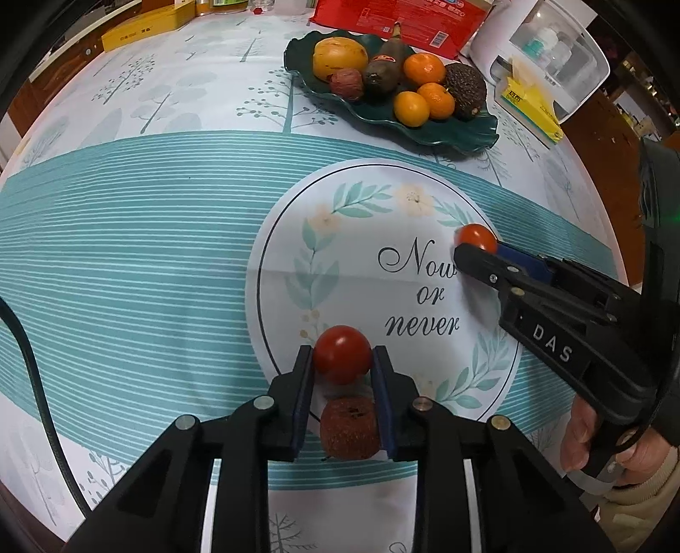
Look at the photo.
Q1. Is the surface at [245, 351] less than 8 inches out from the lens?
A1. yes

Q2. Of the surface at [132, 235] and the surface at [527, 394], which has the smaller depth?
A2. That's the surface at [132, 235].

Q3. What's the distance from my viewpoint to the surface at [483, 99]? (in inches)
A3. 7.7 inches, roughly.

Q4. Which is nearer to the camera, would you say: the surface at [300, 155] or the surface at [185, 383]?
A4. It looks like the surface at [185, 383] is nearer.

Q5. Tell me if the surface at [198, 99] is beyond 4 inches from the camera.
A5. yes

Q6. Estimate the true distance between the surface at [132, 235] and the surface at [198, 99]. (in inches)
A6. Estimated: 5.6 inches.

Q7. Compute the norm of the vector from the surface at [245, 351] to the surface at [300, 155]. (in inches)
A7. I get 5.2 inches.

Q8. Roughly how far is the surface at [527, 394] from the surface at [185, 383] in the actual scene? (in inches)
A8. It's about 9.3 inches.

